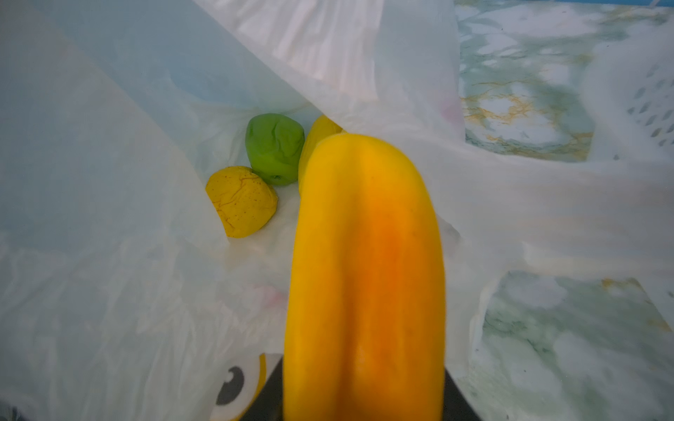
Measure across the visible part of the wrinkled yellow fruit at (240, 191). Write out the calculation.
True span: about 7.0 cm
Endpoints: (229, 167), (258, 229)
Apparent span = sqrt((258 - 229)^2 + (229 - 167)^2) = 68 px
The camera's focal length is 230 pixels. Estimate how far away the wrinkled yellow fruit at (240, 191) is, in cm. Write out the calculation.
Distance = focal length * true span / apparent span = 230 * 7.0 / 68 = 23.7 cm
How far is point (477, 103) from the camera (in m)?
0.27
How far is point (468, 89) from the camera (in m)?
0.28
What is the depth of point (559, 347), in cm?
17.3
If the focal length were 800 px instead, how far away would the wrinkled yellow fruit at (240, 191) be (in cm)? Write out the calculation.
Distance = focal length * true span / apparent span = 800 * 7.0 / 68 = 82.4 cm
